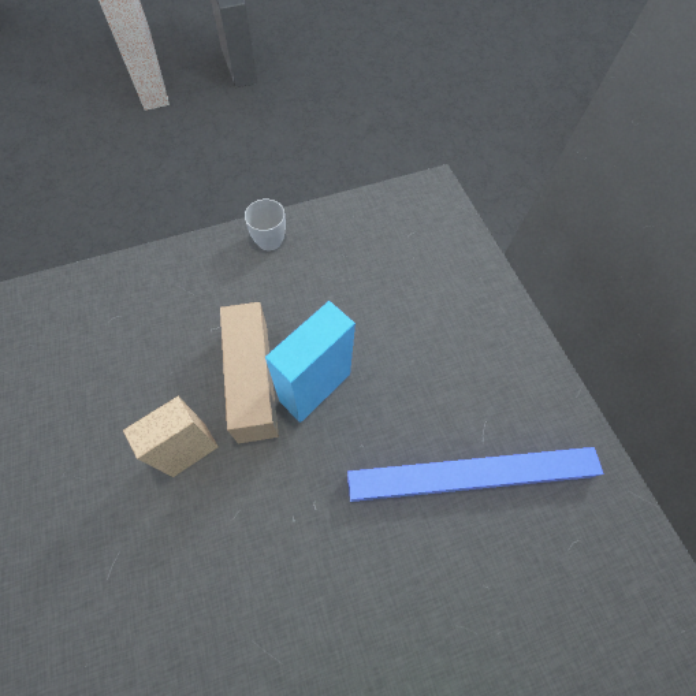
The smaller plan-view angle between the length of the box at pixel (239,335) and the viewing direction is 14°.
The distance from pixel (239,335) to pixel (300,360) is 4.5 in.
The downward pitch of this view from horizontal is 67°.
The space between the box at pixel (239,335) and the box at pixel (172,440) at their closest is 0.8 in.
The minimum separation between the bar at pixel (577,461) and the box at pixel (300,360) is 2.9 in.
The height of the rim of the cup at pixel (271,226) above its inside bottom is 2.0 in.
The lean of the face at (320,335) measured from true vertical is 90°.
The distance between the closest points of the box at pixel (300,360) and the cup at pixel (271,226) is 6.2 in.
